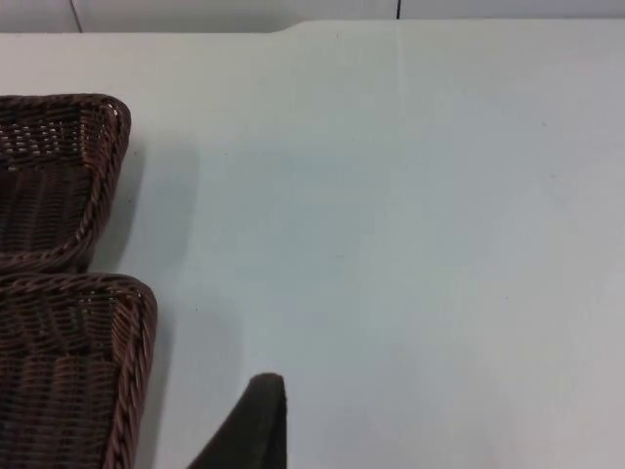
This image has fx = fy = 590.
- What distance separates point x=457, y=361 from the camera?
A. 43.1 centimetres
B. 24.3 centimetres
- A.
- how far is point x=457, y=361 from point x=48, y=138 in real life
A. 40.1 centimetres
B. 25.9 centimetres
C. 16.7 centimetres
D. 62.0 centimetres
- A.
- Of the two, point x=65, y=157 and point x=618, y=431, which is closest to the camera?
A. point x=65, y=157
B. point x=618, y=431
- B.
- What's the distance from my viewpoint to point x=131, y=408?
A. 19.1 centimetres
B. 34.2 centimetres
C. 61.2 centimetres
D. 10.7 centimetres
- B.
